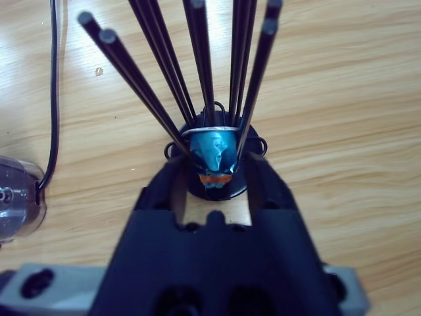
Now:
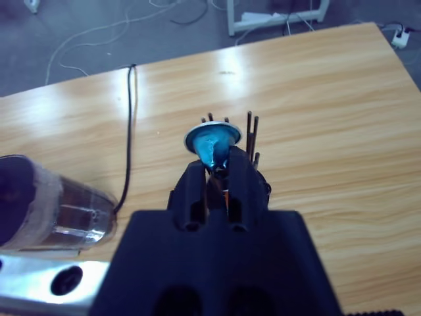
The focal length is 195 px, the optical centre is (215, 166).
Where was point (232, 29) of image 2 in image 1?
out of view
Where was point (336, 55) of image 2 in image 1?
out of view
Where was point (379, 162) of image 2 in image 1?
[406, 107]
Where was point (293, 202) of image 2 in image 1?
[296, 163]
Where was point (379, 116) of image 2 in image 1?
[406, 46]
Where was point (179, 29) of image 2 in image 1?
out of view
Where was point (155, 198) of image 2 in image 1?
[99, 166]
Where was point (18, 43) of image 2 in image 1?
out of view
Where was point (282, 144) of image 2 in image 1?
[280, 82]
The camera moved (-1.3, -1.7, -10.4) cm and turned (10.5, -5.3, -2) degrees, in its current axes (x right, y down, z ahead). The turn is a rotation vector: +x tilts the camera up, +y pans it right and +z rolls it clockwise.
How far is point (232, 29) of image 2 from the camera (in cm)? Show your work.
Match in image 1: out of view, so can't triangulate
Depth ≈ 152.5 cm
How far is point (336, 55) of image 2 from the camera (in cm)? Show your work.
Match in image 1: out of view, so can't triangulate
Depth ≈ 42.3 cm
